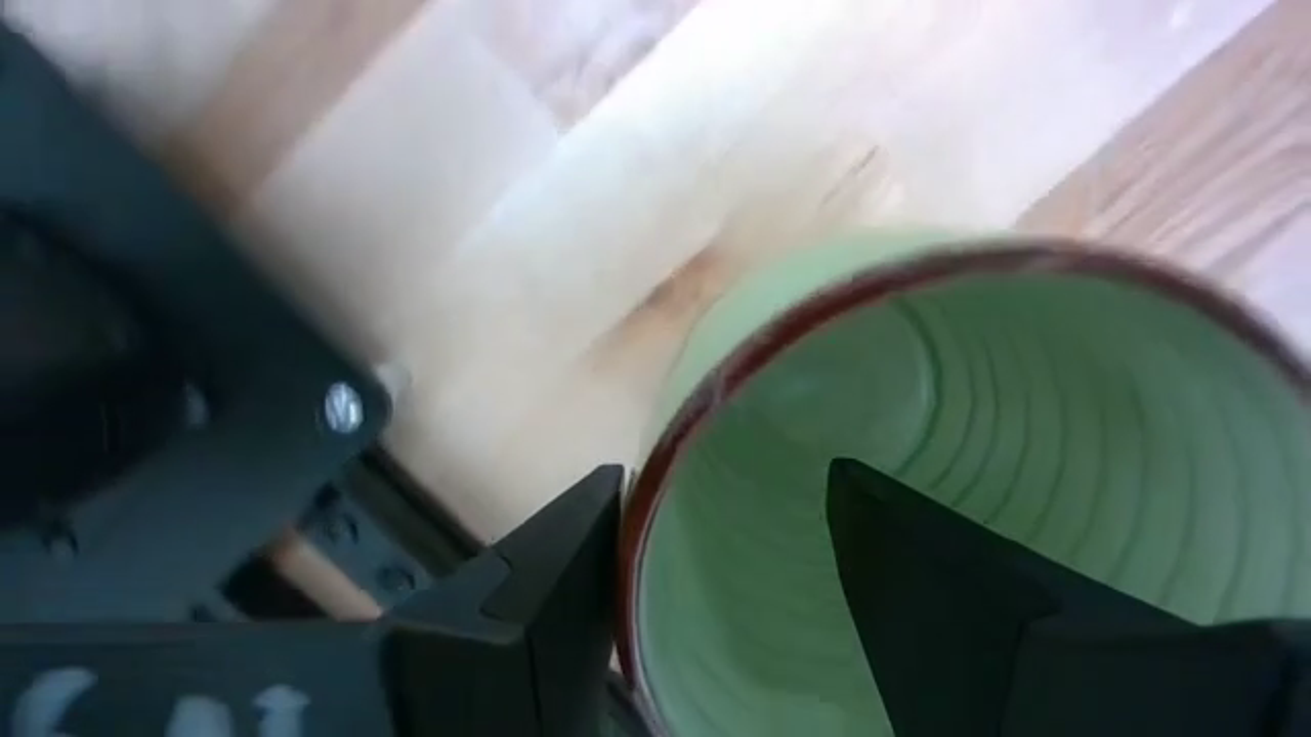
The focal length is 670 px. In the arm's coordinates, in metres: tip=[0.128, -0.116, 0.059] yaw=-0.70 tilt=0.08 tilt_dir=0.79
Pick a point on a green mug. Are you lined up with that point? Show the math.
Green mug: pixel (957, 340)
Going straight down, the gripper lands at: (697, 367)
Gap right in the image ≈ 0.061 m
Gap up in the image ≈ 0.012 m
Image right, in the arm's axes = (cos(yaw), sin(yaw)) = (cos(-0.70), sin(-0.70)) = (0.765, -0.644)
Image up, in the arm's axes = (-sin(yaw), cos(yaw)) = (0.644, 0.765)
Move = gap right × image right + gap up × image up = 0.061 × (0.765, -0.644) + 0.012 × (0.644, 0.765) = (0.054, -0.030) m
Goal = tip + move = (0.128, -0.116) + (0.054, -0.030) = (0.182, -0.146) m
Distance to move = √(0.054² + (-0.030)²) = 0.062 m
Lined up (within 0.02 m)? 0.062 ≥ 0.02, so no
